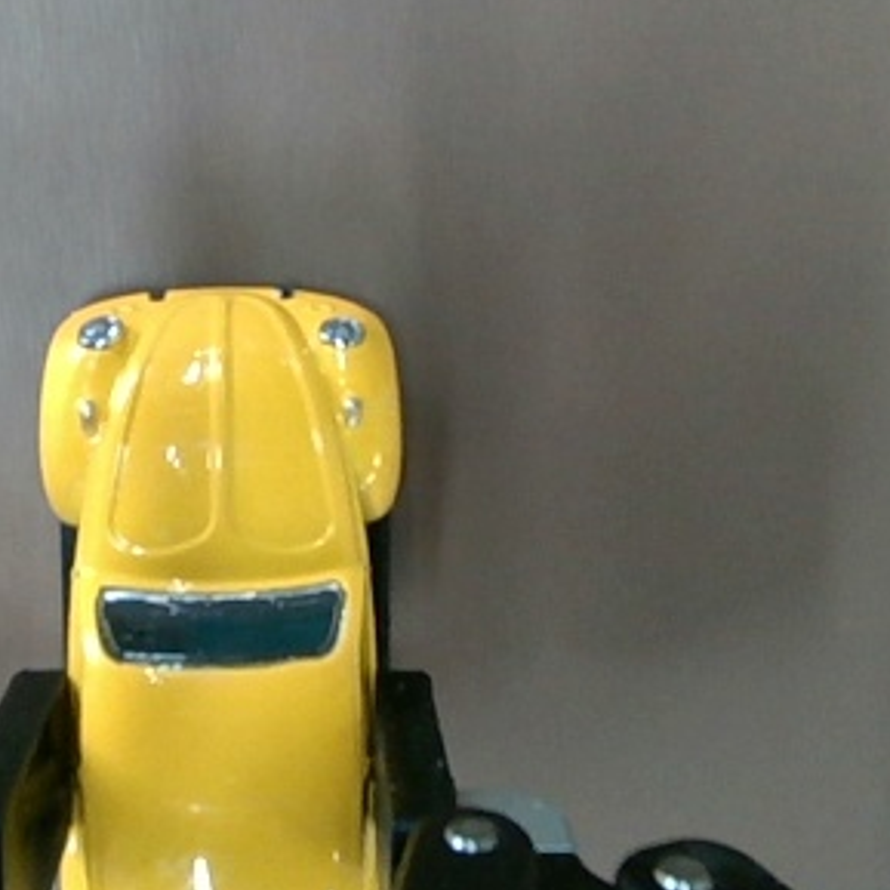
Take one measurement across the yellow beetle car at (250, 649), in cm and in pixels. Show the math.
Real span ≈ 3.7 cm
Edge pixels: (69, 649), (377, 649)
Span in the image = 377 − 69 = 308 px
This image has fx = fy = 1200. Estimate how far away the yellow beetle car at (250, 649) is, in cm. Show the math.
Distance = focal length × real span / span in the image = 1200 × 3.7 / 308 = 14.4 cm
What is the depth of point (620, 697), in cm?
17.7
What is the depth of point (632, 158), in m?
0.169
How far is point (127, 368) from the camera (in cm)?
15.1
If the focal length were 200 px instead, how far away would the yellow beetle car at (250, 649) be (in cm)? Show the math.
Distance = focal length × real span / span in the image = 200 × 3.7 / 308 = 2.4 cm
